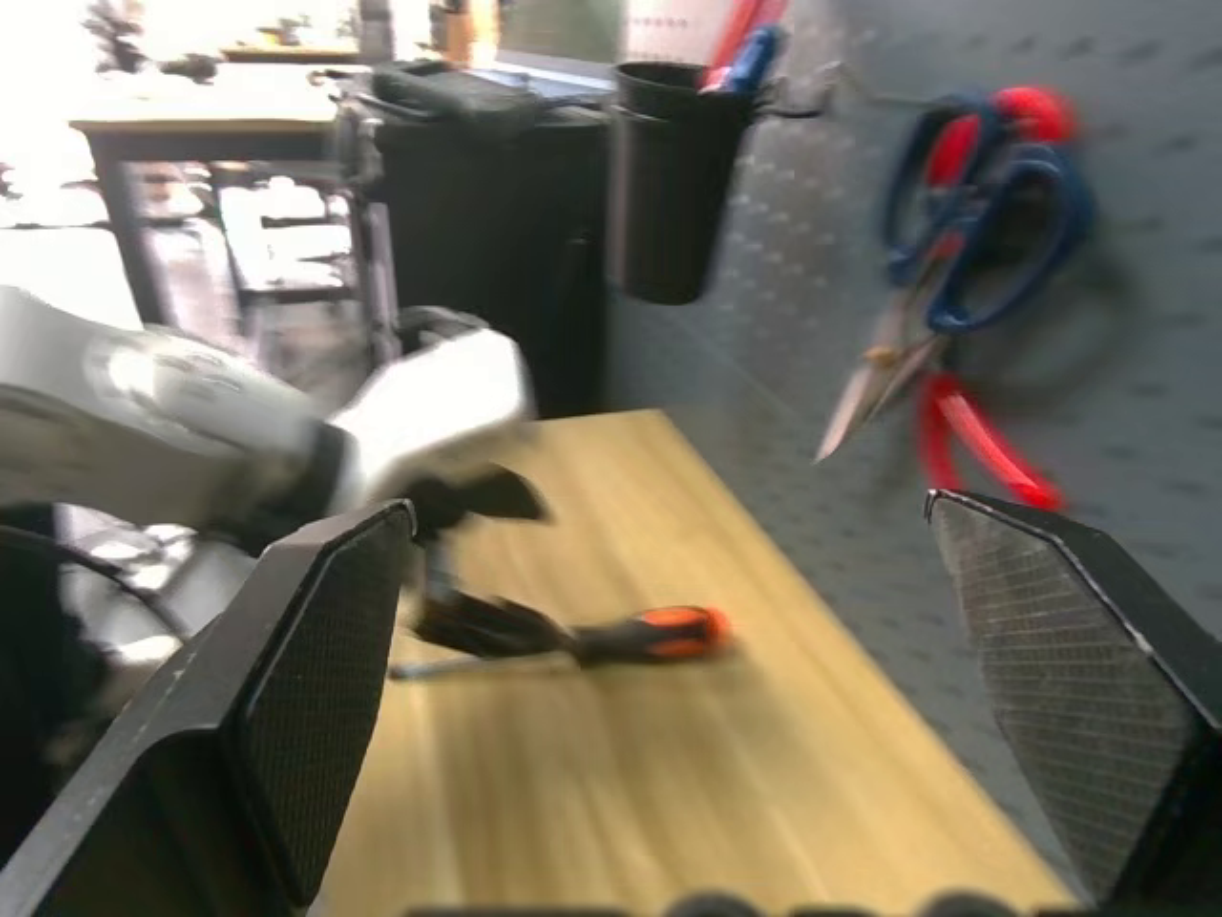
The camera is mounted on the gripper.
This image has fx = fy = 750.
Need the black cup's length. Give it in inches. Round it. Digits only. 5
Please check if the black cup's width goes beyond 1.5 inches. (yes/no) yes
